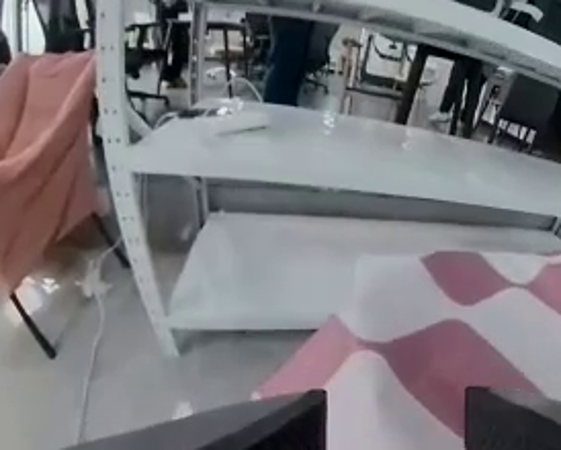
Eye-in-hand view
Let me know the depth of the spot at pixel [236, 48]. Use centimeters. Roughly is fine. 402 centimeters
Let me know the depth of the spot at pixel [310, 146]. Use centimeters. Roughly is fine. 76 centimeters
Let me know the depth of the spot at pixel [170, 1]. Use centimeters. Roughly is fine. 296 centimeters
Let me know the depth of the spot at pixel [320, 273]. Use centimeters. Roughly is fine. 107 centimeters
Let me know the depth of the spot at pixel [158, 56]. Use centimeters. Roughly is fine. 231 centimeters
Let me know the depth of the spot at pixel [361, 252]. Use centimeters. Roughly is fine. 117 centimeters
